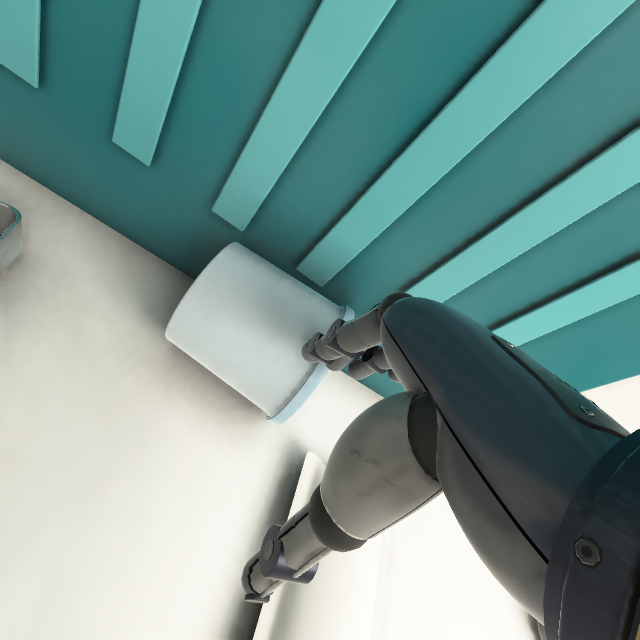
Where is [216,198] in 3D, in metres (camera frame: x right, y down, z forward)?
(-0.078, -0.091, 0.273)

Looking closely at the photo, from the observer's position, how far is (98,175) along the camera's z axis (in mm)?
283

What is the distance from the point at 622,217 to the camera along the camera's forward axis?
8.50 inches

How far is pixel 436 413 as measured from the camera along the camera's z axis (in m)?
0.092

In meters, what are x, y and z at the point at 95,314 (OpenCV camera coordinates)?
(-0.174, -0.004, 0.280)

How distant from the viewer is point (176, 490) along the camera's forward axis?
257mm

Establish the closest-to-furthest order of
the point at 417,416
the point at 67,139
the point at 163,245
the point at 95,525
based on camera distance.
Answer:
the point at 417,416 → the point at 95,525 → the point at 67,139 → the point at 163,245

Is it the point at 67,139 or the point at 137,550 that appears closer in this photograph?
the point at 137,550

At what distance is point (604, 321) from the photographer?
272 mm

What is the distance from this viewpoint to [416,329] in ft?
0.374

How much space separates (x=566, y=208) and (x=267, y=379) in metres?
0.216

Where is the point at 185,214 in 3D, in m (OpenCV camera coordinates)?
(-0.108, -0.085, 0.291)

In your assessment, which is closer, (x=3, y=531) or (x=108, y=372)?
(x=3, y=531)

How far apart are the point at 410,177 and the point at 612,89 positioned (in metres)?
0.101

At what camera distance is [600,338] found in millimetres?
285

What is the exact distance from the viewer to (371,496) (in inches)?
3.85

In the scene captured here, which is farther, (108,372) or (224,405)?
(224,405)

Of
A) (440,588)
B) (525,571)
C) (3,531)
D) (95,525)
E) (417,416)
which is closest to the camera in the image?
(525,571)

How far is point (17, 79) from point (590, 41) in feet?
1.096

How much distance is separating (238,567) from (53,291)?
0.795 feet

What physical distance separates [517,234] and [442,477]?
0.656 ft

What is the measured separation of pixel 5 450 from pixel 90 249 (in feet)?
0.529

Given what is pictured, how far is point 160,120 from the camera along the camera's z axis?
0.761 feet
